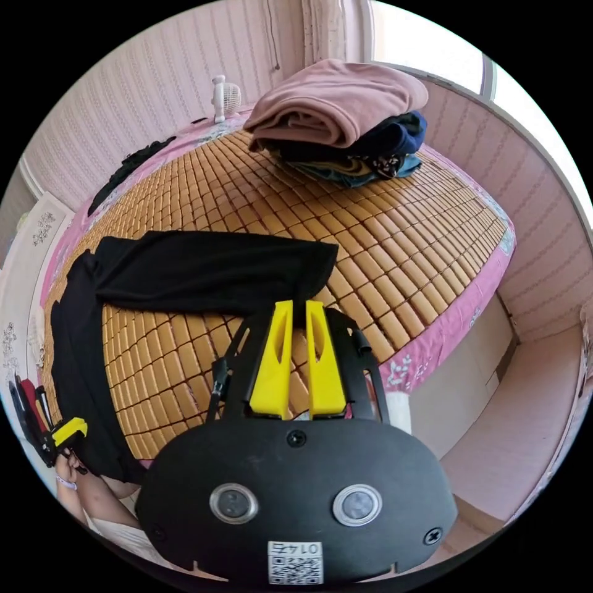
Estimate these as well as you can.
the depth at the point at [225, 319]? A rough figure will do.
21 cm.

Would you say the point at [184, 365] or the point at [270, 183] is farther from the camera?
The point at [270, 183].

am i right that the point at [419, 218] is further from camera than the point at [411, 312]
Yes.

